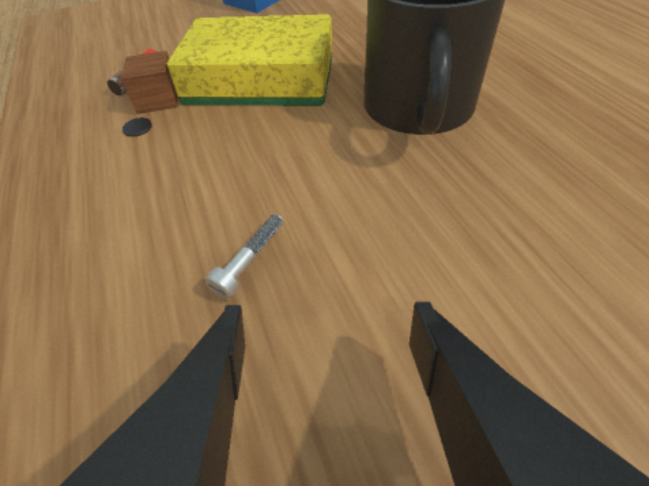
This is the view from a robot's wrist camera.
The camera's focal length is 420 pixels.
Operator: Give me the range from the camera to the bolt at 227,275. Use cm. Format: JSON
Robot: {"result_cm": 18.9}
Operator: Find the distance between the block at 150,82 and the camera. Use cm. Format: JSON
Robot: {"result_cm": 27.9}
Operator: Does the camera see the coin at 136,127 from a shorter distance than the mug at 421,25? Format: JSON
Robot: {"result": false}
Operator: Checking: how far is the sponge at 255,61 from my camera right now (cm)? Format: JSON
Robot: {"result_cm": 27.0}
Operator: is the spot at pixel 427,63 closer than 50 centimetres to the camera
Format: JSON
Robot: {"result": true}
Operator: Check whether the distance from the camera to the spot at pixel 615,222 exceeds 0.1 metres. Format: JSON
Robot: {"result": true}
